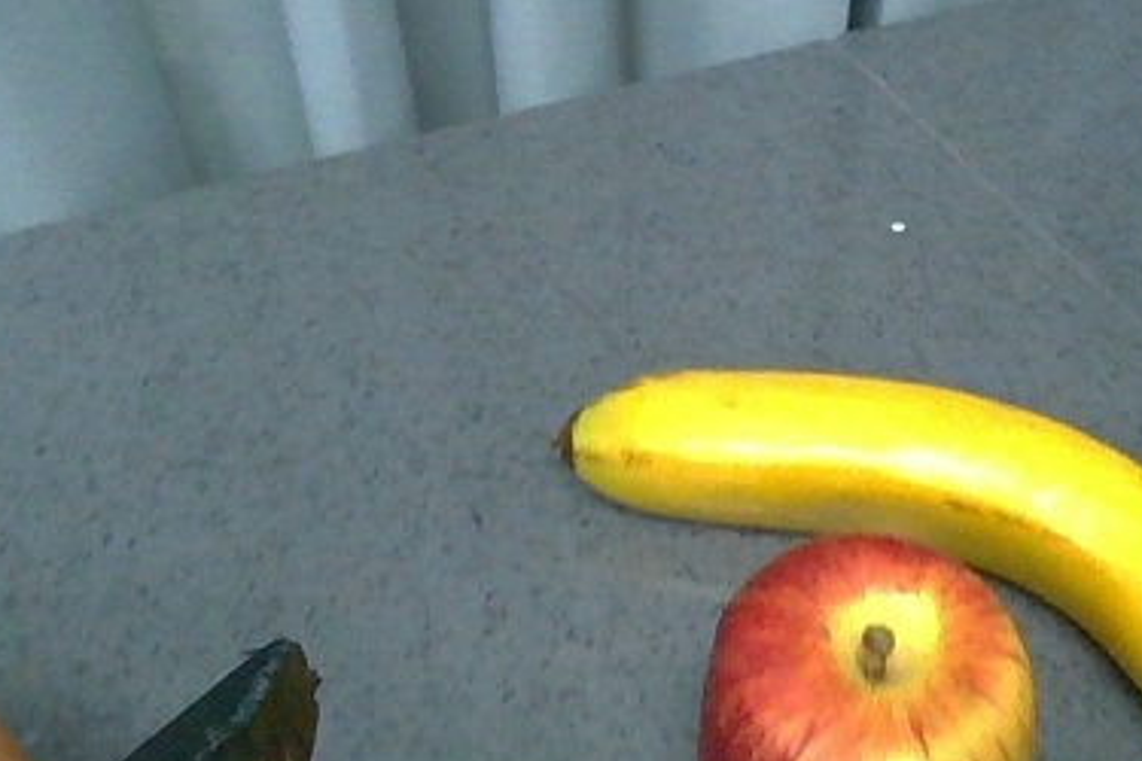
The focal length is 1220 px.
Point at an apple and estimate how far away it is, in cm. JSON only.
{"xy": [869, 692], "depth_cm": 22.6}
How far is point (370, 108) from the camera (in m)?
0.456
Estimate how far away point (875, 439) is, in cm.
30.6
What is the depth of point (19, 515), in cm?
32.4
